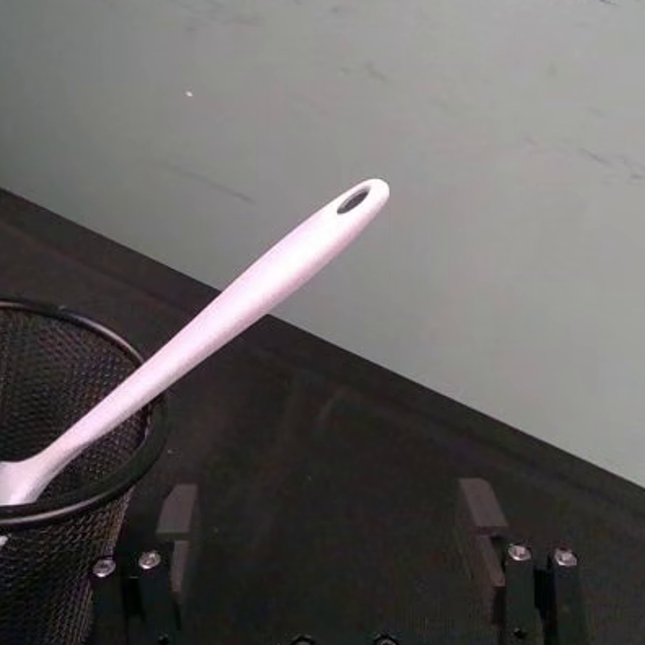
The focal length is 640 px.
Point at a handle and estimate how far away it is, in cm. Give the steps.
Pixel: (323, 236)
Opposite edges: (51, 468), (385, 182)
Size in the image = √((385 - 51)² + (468 - 182)²) = 440 px
True size ≈ 12.9 cm
Distance from the camera = focal length × true size / size in the image = 640 × 12.9 / 440 = 18.8 cm
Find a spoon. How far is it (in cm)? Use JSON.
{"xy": [4, 484], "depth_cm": 19.2}
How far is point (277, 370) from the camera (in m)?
0.390
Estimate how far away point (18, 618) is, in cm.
16.4
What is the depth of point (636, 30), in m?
0.585
